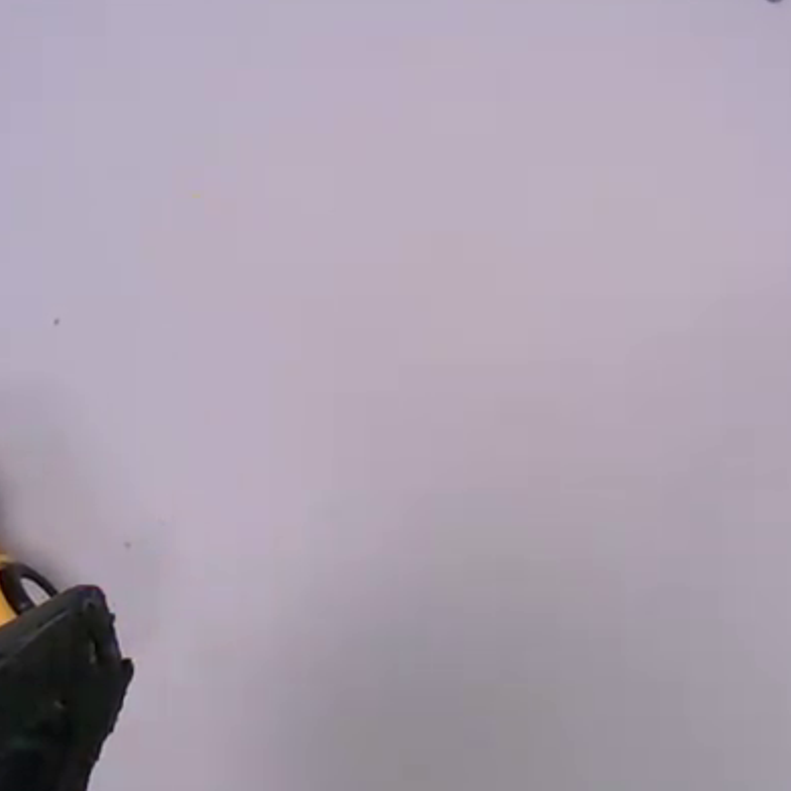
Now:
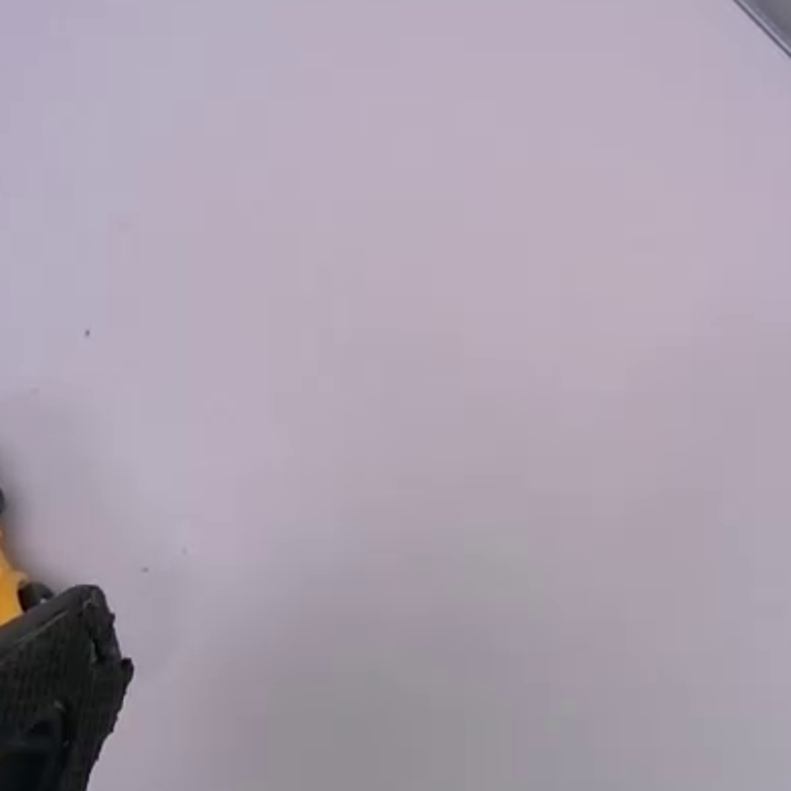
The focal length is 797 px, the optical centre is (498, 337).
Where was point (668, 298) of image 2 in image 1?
[635, 236]
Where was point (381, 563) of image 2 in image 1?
[359, 521]
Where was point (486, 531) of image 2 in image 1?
[463, 481]
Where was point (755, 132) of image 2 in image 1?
[716, 62]
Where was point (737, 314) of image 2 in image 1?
[708, 246]
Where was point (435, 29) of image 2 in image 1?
out of view
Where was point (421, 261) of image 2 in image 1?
[380, 223]
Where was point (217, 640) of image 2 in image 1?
[202, 607]
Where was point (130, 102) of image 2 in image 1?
[82, 96]
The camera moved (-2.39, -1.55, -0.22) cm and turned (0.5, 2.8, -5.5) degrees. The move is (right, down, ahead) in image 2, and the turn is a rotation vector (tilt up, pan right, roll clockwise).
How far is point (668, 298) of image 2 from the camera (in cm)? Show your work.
Match in image 1: (635, 236)
Lens distortion: small
Corrected for the turn = (635, 236) rotated by (-0.5, -2.8, 5.5) degrees = (604, 255)
Disparity in x = 604 − 668 = -64 px
Pixels from centre = 604 − 498 = 106 px
Depth = (focal length × move right − pixels from centre × move ahead) ÷ disparity = (797 × (-2.39) − 106 × (-0.22)) ÷ (-64) = (-1904.83 − (-23.32)) ÷ (-64) = -1881.51 ÷ (-64) = 29.4 cm
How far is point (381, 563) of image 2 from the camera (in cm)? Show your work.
Match in image 1: (359, 521)
Lens distortion: small
Corrected for the turn = (359, 521) rotated by (-0.5, -2.8, 5.5) degrees = (301, 514)
Disparity in x = 301 − 381 = -80 px
Pixels from centre = 301 − 498 = -197 px
Depth = (focal length × move right − pixels from centre × move ahead) ÷ disparity = (797 × (-2.39) − (-197) × (-0.22)) ÷ (-80) = (-1904.83 − 43.34) ÷ (-80) = -1948.17 ÷ (-80) = 24.4 cm
